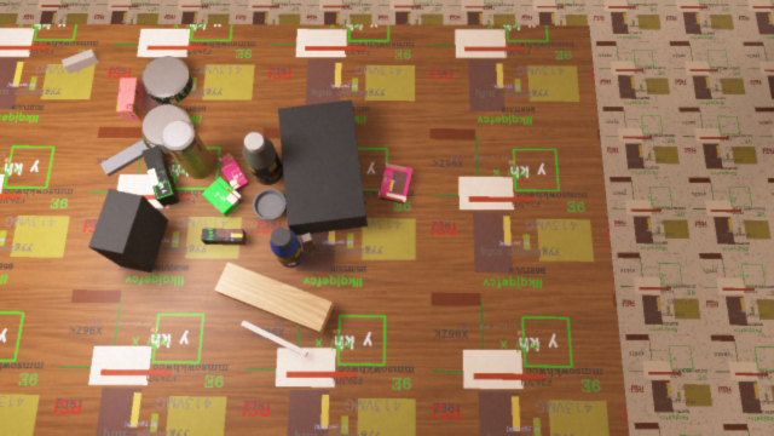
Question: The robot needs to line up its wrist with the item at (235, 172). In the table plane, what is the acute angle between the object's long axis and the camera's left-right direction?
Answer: 57 degrees

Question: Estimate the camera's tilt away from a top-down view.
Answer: 18 degrees

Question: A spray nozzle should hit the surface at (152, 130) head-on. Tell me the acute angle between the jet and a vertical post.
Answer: 0 degrees

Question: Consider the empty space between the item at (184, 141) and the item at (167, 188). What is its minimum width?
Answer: 25 mm

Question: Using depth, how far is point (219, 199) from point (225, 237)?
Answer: 72 mm

